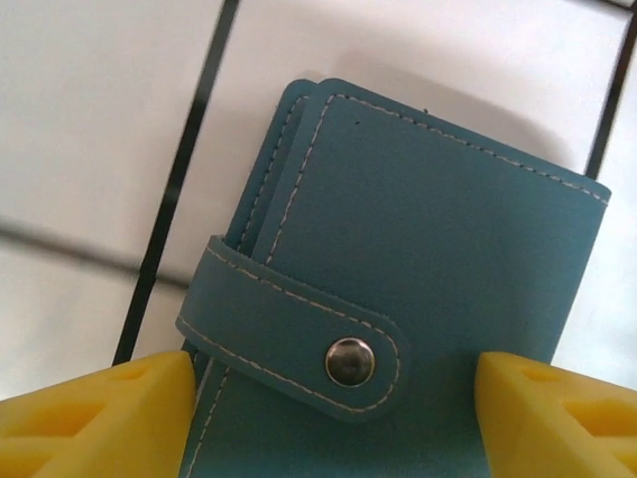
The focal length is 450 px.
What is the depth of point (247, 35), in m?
0.106
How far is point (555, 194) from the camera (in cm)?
9.3
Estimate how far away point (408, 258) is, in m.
0.091
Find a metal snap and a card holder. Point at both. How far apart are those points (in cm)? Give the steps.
Metal snap: at (350, 357), depth ≈ 8.6 cm
Card holder: at (393, 231), depth ≈ 9.1 cm
Difference across the image ≈ 2.6 cm
Depth difference = 9.1 − 8.6 = 0.5 cm
Total distance = √(difference across the image² + depth difference²) = √(2.6² + 0.5²) = 2.6 cm
